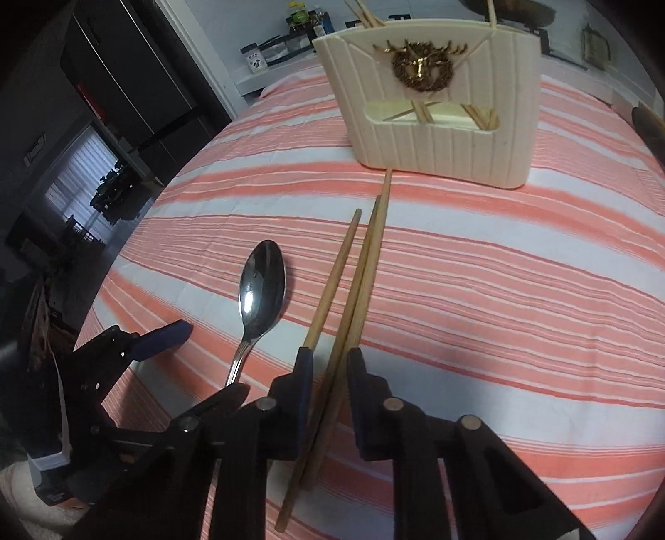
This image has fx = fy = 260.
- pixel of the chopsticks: column 360, row 271
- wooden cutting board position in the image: can't see any wooden cutting board
